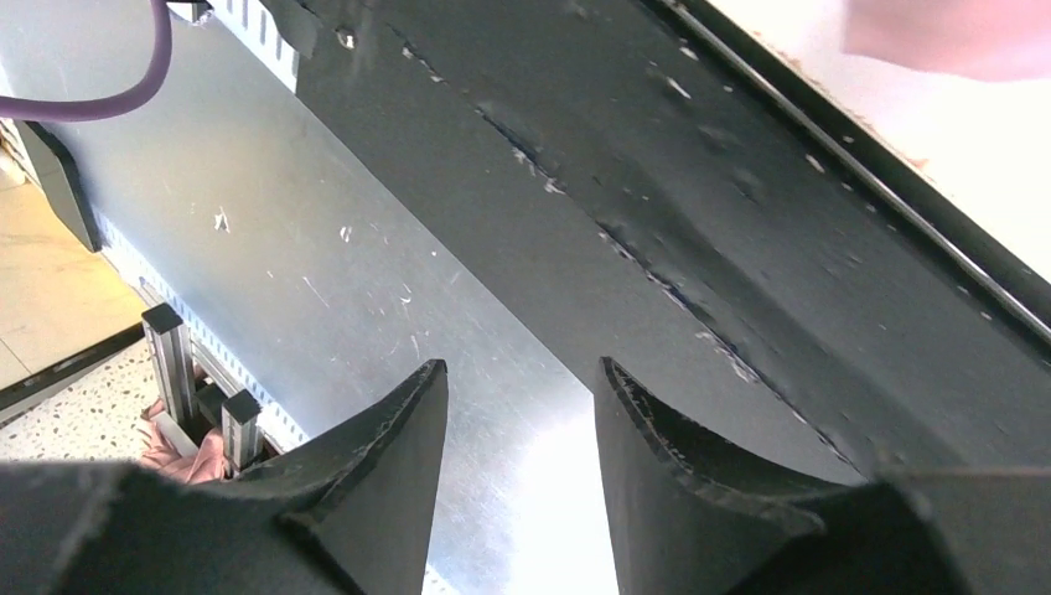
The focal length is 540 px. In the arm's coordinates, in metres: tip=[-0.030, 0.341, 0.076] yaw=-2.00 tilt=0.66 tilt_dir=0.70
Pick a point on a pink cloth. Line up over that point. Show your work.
Pink cloth: pixel (979, 40)
Spot straight below the gripper: (616, 261)
Error right in the picture ≈ 0.075 m
Error up in the picture ≈ 0.079 m
Picture right, in the arm's axes = (cos(yaw), sin(yaw)) = (cos(-2.00), sin(-2.00)) = (-0.416, -0.909)
Picture up, in the arm's axes = (-sin(yaw), cos(yaw)) = (0.909, -0.416)
Move = error right * picture right + error up * picture up = 0.075 * (-0.416, -0.909) + 0.079 * (0.909, -0.416) = (0.041, -0.101) m
Goal = tip + move = (-0.030, 0.341) + (0.041, -0.101) = (0.011, 0.240) m
Length of the move = sqrt(0.041^2 + (-0.101)^2) = 0.109 m
Lined up before the move (within 0.02 m)? 0.109 >= 0.02, so no
